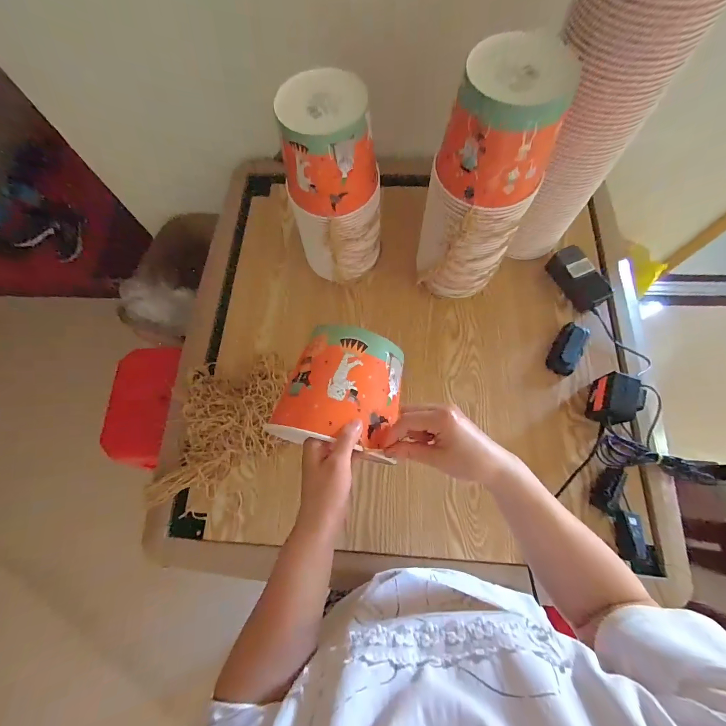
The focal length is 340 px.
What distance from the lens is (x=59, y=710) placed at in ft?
1.522

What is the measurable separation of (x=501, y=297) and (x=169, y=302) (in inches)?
34.01

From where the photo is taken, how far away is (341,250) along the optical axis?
646 millimetres

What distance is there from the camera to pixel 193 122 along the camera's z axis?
717 mm

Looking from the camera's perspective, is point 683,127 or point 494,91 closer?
point 494,91

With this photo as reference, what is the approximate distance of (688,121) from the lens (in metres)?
1.069

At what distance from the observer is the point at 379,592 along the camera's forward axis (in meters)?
0.393

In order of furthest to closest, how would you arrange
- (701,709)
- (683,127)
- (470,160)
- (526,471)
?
(683,127)
(470,160)
(526,471)
(701,709)

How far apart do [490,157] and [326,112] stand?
22.7 cm

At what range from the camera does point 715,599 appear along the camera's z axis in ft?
2.899

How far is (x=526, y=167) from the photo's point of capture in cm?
44.3

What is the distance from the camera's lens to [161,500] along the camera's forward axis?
25.14 inches

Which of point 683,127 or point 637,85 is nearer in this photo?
point 637,85

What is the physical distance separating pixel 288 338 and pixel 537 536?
1.745 feet

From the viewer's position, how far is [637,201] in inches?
52.29

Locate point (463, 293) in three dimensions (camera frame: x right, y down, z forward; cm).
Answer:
(21.2, -14.7, 72.1)

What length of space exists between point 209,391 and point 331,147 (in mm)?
454

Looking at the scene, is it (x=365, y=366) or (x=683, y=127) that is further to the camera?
(x=683, y=127)

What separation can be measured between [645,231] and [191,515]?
1.697 metres

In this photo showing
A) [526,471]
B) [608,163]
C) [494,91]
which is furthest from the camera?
[608,163]

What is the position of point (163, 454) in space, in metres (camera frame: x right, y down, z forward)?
(-0.376, 0.172, 0.645)

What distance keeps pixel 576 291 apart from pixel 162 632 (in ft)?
3.334

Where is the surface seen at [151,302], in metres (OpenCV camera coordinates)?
(-0.574, -0.163, 0.929)
